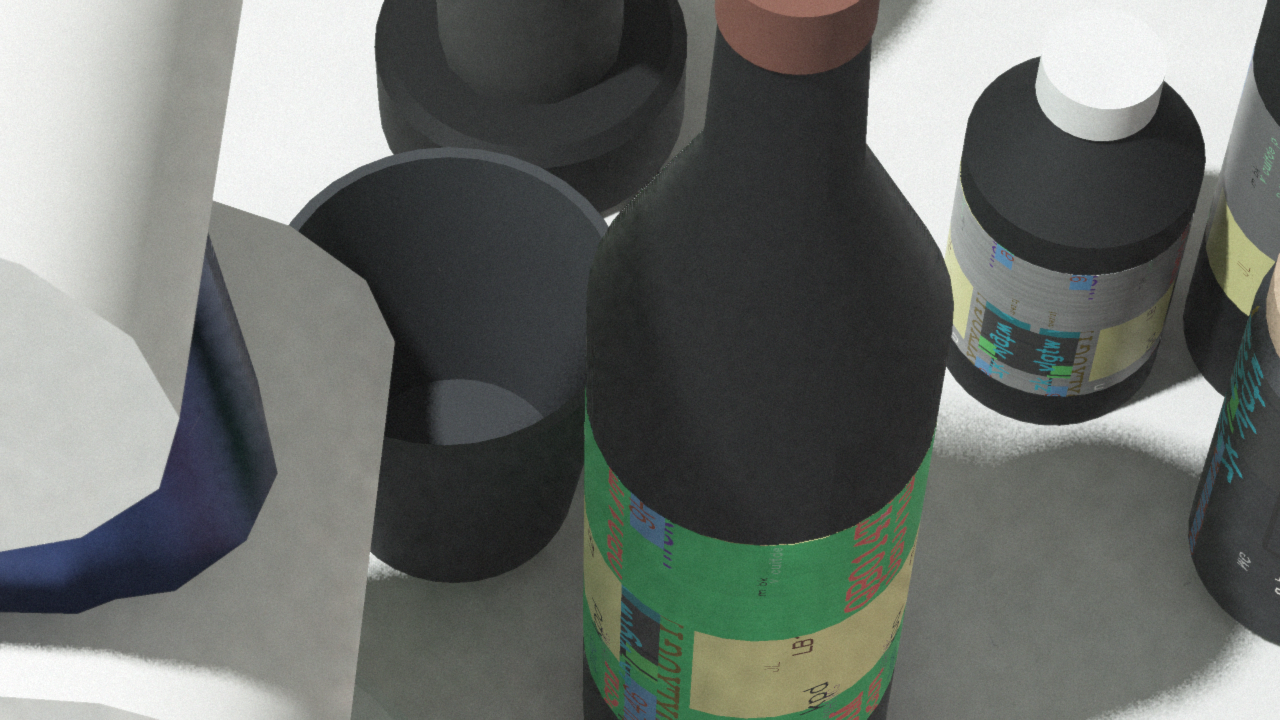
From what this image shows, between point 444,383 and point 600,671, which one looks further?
point 444,383

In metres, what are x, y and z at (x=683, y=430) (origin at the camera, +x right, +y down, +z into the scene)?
(0.009, 0.014, 0.718)

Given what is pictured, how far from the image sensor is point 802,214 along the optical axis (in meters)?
0.683

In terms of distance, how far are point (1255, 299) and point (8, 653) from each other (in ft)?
1.092

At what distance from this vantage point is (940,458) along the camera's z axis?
93.3 centimetres

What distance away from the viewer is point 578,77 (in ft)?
3.098

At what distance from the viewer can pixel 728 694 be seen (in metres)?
0.807

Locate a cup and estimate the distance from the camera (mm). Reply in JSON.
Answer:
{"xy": [470, 349], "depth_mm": 930}

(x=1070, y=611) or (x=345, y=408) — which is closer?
(x=345, y=408)

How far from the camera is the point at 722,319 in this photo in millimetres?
700

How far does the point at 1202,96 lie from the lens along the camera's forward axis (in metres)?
0.997

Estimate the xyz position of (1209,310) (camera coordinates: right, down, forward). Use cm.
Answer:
(14.8, -1.3, 92.8)

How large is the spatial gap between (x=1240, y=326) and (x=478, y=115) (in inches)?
8.15

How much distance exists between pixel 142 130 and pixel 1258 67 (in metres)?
0.385

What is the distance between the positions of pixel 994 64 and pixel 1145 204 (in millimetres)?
144

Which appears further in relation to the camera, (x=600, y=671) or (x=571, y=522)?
(x=571, y=522)

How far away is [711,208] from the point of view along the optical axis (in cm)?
69.0

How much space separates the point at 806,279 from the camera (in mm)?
693
